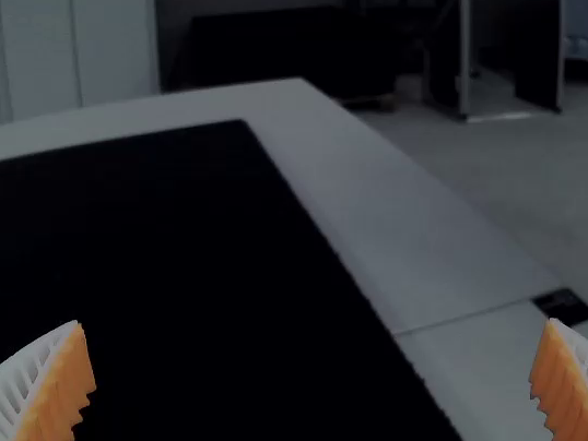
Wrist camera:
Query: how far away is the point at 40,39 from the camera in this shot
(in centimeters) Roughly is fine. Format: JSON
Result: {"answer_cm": 285}
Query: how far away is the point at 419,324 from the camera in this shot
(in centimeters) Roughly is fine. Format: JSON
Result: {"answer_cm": 46}
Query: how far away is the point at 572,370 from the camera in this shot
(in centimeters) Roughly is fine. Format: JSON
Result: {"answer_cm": 11}
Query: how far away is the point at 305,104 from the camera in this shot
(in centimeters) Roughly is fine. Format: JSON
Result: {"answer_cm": 101}
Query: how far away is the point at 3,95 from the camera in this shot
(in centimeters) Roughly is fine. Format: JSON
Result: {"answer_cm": 290}
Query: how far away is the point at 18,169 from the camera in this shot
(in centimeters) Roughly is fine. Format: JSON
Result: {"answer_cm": 76}
